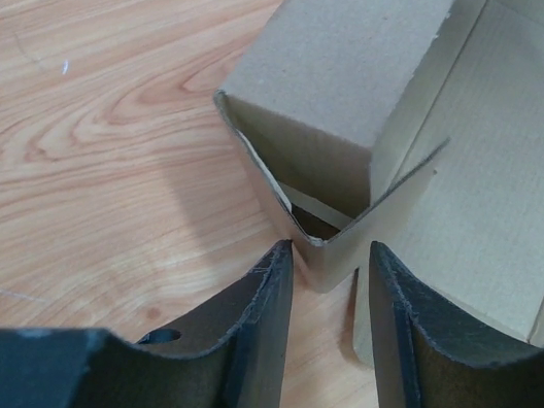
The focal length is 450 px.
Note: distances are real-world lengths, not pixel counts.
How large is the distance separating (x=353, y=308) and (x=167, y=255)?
87mm

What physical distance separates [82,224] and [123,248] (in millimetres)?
21

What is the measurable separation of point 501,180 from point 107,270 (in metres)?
0.192

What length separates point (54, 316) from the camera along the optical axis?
0.199 meters

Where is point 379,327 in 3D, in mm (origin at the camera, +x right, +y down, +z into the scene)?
(27, 31, 110)

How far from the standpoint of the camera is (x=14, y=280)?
0.669 ft

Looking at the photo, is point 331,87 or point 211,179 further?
point 211,179

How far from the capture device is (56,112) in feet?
0.739

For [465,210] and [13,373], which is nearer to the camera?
[13,373]

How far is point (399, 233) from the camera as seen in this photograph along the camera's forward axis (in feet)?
0.675

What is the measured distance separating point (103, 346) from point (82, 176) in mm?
197

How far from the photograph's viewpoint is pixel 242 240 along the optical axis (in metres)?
0.208

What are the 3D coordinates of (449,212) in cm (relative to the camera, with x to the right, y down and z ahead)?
(8.8, 0.4, 21.0)

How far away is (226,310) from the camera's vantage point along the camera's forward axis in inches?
3.54

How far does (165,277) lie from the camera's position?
203mm

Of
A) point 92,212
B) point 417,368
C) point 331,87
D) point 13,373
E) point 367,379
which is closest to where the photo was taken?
point 13,373

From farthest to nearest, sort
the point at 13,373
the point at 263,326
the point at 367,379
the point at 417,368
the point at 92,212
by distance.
1. the point at 92,212
2. the point at 367,379
3. the point at 263,326
4. the point at 417,368
5. the point at 13,373

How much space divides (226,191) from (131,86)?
72mm

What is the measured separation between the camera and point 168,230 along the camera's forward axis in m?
0.209

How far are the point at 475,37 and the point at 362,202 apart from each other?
16.1 centimetres

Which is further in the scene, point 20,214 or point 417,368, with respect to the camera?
point 20,214

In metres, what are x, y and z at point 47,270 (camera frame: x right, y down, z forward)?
(-0.095, 0.028, 0.205)

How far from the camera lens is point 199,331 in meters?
0.079
